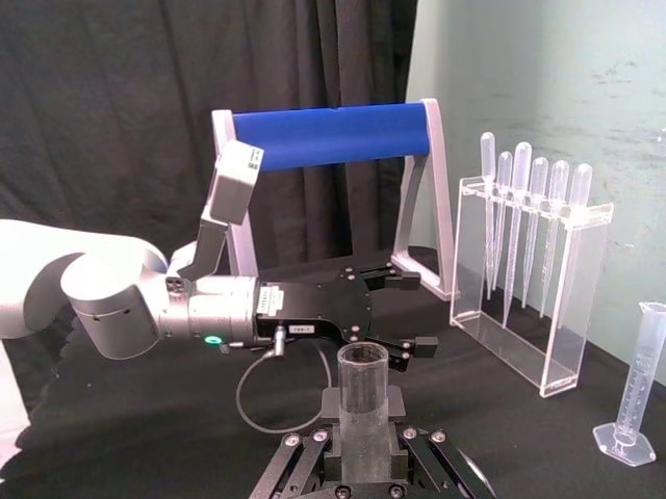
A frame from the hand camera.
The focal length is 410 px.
How far is the spot at 133,336 from me, looking through this camera? Reply in plain English.

The camera is 321 mm from the spot at 133,336.

please estimate depth for the spot at 349,479
Reply in plain English.

About 143 mm from the camera.

Looking at this photo, what's the depth of the spot at 254,69? Reply in plain English.

Somewhere near 1039 mm.

